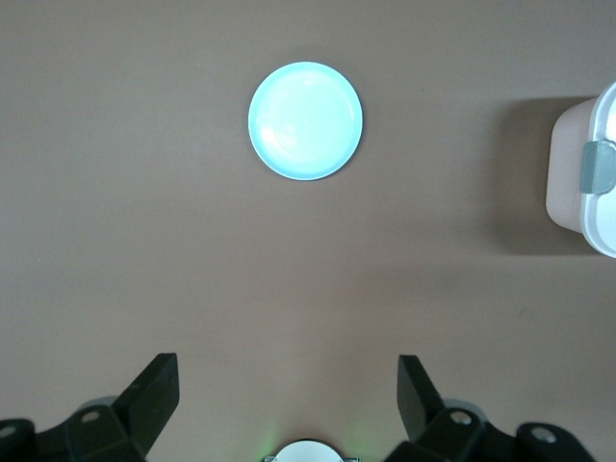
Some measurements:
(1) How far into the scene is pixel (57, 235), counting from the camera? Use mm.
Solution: 680
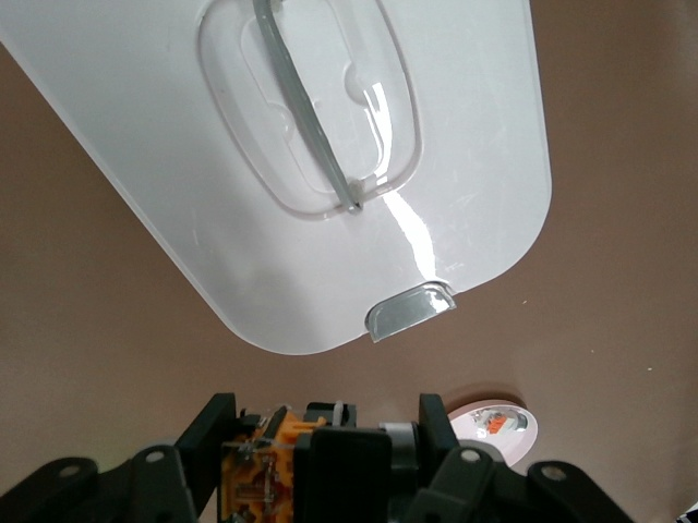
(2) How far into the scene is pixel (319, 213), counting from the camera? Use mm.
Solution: 252
